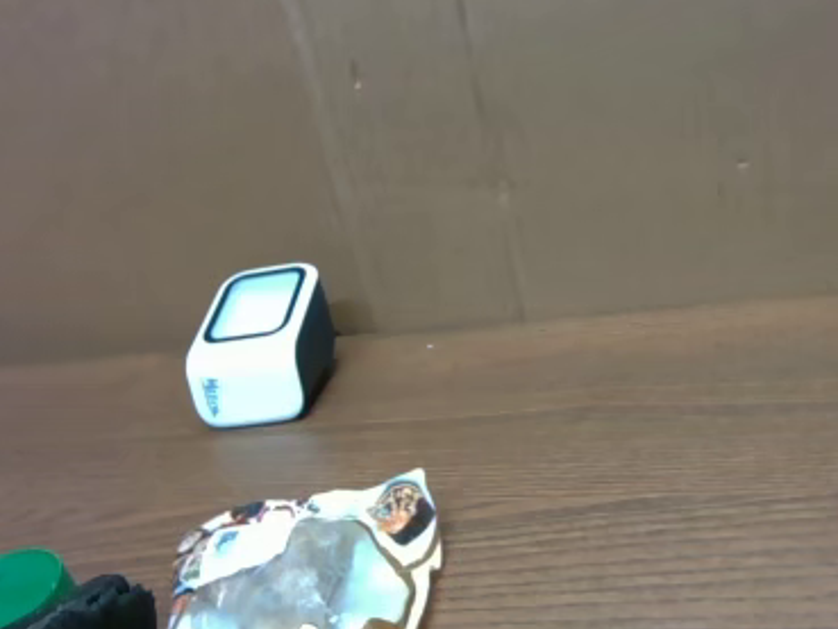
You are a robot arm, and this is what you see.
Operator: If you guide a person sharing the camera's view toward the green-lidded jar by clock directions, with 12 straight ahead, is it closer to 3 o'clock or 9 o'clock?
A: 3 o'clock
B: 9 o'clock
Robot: B
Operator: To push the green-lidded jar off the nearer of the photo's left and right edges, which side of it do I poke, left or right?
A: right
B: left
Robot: A
